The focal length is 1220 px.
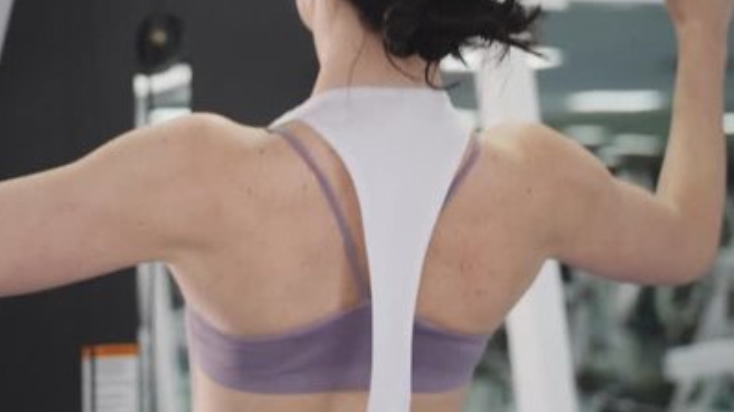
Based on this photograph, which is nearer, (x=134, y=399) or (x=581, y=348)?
(x=134, y=399)

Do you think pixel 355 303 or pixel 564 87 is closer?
pixel 355 303

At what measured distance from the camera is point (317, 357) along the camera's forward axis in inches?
35.9

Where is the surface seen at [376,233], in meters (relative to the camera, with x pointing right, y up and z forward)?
(0.01, -0.02, 0.89)

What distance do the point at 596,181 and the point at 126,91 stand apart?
690mm

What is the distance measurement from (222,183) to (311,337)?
134 millimetres

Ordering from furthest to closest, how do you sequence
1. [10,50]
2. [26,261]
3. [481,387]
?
[481,387]
[10,50]
[26,261]

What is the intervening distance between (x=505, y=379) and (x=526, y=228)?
17.3 feet

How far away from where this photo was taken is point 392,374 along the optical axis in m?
0.88

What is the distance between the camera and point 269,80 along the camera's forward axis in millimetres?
1552

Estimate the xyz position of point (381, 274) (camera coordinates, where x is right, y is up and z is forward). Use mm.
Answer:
(11, -49, 881)

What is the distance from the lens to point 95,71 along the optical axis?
148 cm

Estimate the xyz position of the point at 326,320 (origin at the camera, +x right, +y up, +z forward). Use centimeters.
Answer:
(-3, -8, 90)

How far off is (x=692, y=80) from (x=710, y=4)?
0.26ft

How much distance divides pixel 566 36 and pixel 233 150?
7743 mm

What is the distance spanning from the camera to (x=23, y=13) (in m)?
1.43

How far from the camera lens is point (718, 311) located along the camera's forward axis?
6876 mm

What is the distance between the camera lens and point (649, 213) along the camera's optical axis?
41.9 inches

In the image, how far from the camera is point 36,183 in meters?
0.82

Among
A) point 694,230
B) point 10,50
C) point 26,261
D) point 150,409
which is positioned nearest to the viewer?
point 26,261

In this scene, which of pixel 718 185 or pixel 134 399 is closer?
pixel 718 185

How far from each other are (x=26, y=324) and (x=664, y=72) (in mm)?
9295

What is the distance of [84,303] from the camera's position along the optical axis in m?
1.52
